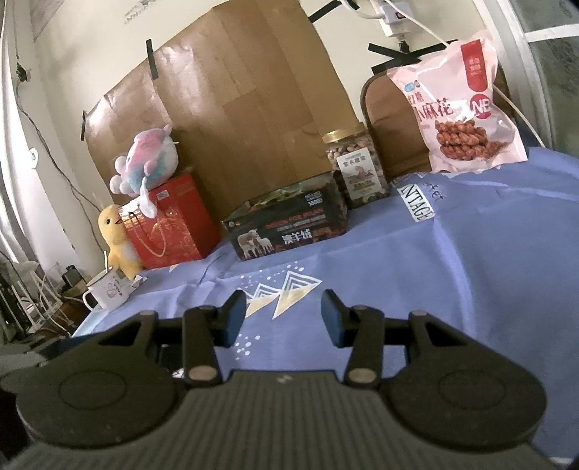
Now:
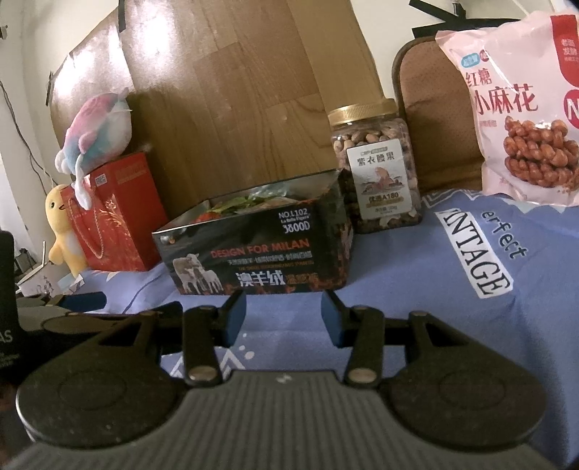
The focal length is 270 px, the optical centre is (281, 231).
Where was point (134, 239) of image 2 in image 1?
[192, 236]
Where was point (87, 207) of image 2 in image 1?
[153, 216]
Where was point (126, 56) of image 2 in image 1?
[162, 100]
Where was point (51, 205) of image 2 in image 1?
[107, 221]
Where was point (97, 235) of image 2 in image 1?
[159, 238]
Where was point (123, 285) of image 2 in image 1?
[191, 268]
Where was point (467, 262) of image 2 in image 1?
[413, 210]
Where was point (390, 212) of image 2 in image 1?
[368, 192]
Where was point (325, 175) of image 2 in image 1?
[325, 175]
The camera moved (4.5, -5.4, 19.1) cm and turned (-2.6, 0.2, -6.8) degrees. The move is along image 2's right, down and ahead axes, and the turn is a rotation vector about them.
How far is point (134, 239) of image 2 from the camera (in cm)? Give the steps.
Same point in image 1: (192, 236)
Lens distortion: too large to triangulate
Depth by eye ≈ 40.9 cm
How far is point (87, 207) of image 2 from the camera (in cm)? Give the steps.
Same point in image 1: (153, 216)
Lens distortion: too large to triangulate
Depth by eye ≈ 36.6 cm
